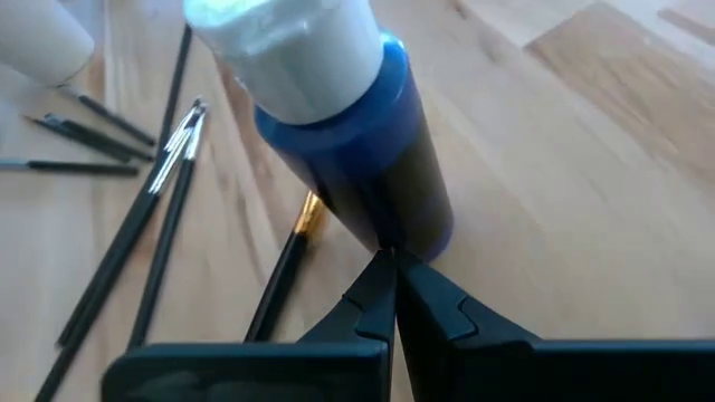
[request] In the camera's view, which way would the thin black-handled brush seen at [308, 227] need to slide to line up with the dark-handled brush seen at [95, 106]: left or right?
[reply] left
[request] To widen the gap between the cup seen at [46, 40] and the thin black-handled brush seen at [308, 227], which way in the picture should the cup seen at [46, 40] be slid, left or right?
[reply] left
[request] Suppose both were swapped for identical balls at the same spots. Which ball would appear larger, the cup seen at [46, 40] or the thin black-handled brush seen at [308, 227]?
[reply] the thin black-handled brush
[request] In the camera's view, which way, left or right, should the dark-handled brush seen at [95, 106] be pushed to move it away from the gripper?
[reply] left
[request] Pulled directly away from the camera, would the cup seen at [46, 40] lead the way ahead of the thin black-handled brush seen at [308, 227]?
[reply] yes
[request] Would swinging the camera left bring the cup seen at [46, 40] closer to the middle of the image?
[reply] yes
